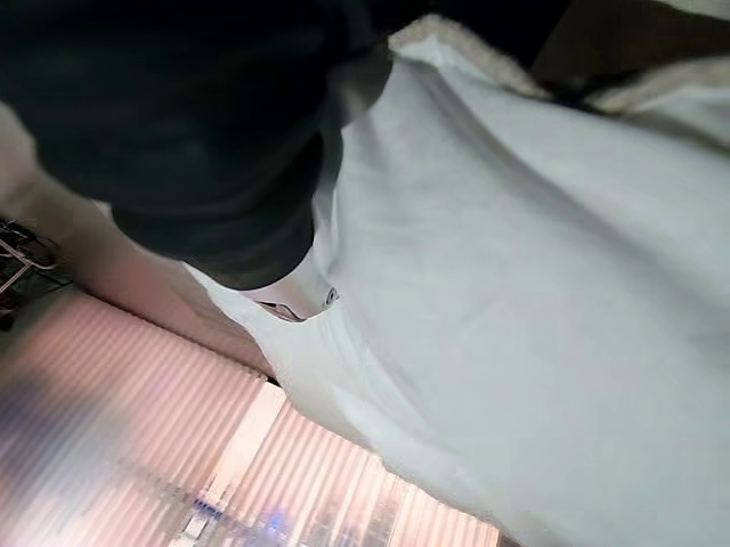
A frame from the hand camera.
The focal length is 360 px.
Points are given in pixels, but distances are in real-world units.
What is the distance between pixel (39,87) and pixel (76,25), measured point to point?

Approximately 2.3 cm.

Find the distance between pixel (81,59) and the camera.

Approximately 9.6 cm.

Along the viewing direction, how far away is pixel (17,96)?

Approximately 10.5 cm.

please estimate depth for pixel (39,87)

Approximately 9.8 cm.

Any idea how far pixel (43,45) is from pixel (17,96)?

Approximately 2.7 cm.

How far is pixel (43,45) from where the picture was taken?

Approximately 8.9 cm.

